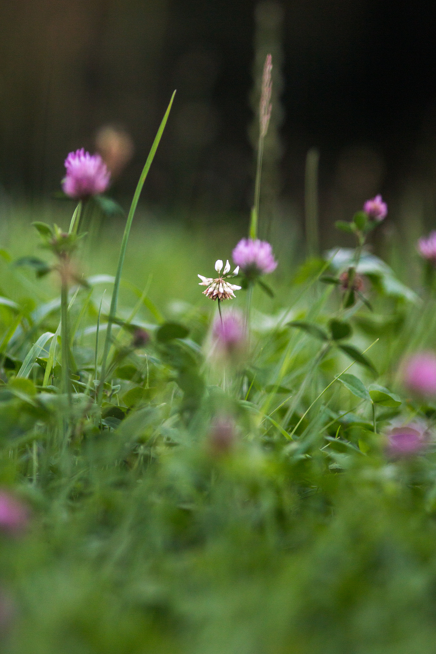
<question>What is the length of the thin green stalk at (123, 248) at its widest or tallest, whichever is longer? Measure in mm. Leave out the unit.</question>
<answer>169</answer>
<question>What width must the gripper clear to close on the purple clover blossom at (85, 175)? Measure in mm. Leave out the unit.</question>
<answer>24</answer>
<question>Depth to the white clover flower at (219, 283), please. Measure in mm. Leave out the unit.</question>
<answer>444</answer>
